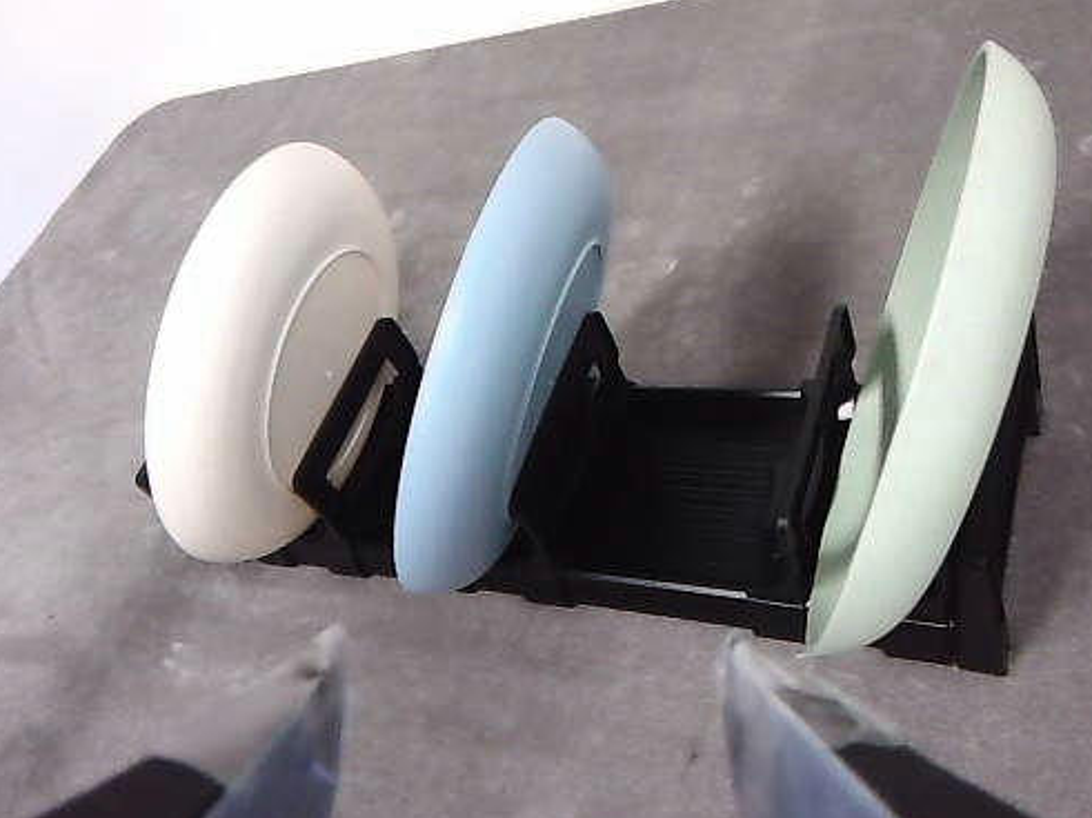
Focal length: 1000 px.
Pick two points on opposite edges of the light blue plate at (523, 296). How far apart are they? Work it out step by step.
Real span: about 17.7 cm
Opposite edges: (417, 589), (581, 136)
Span in pixels = sqrt((581 - 417)^2 + (589 - 136)^2) = 482 px
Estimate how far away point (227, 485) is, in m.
0.42
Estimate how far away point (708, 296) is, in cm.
53.1
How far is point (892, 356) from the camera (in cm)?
39.7
